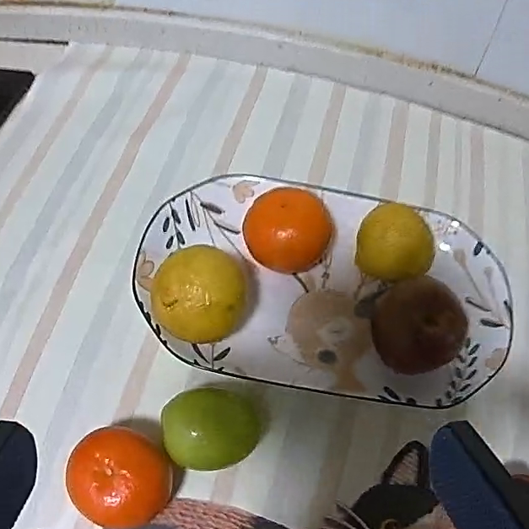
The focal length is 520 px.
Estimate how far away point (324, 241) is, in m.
0.354
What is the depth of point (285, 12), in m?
0.441
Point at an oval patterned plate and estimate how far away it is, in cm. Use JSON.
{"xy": [485, 287], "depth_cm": 36.3}
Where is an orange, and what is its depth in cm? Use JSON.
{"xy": [118, 477], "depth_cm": 27.5}
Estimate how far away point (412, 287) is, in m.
0.313
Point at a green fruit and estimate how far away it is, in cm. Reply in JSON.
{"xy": [211, 427], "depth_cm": 28.8}
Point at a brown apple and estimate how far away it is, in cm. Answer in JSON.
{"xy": [419, 326], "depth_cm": 30.3}
